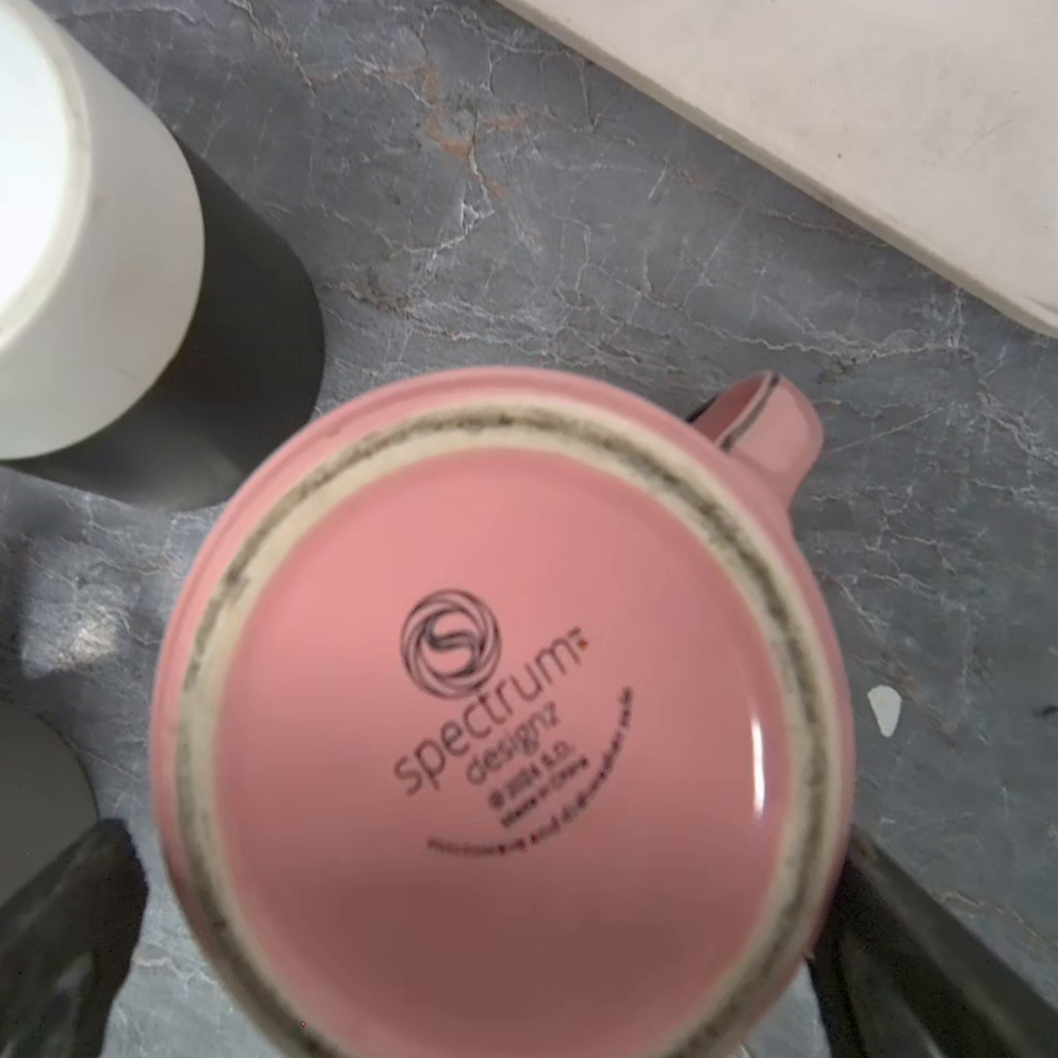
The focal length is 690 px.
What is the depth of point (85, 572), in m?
0.20
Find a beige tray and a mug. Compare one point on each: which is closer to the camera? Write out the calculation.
Beige tray: pixel (1031, 68), depth ≈ 20.0 cm
Mug: pixel (502, 708), depth ≈ 7.9 cm
Comparison: 7.9 < 20.0
Closer: mug
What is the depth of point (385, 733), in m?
0.08
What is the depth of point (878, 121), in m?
0.20
